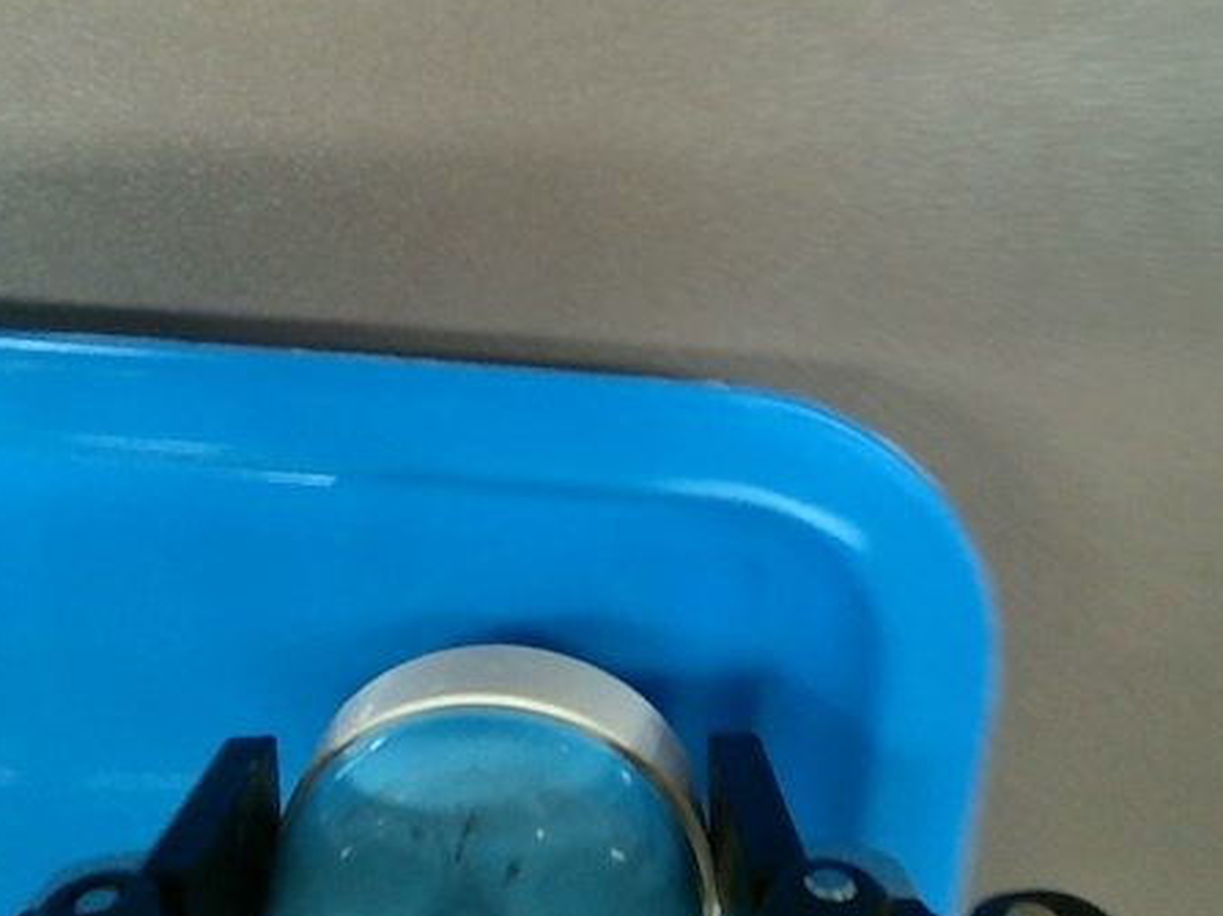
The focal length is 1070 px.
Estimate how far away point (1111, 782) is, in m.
0.169
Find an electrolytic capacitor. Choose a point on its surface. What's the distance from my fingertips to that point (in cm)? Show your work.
Where the fingertips would meet: at (490, 777), depth ~ 16.4 cm
Electrolytic capacitor: at (492, 840), depth ~ 12.6 cm
Ahead = object depth - fingertip depth = 12.6 - 16.4 = -3.8 cm
Right of the fingertips ~ 0.3 cm
Down from the fingertips ~ -0.6 cm
Total distance = sqrt(ahead**2 + right**2 + down**2) = sqrt((-3.8)**2 + 0.3**2 + (-0.6)**2) = 3.9 cm
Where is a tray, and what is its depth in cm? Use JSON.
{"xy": [9, 580], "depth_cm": 16.9}
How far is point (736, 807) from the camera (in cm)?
13.1
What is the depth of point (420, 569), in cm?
16.5
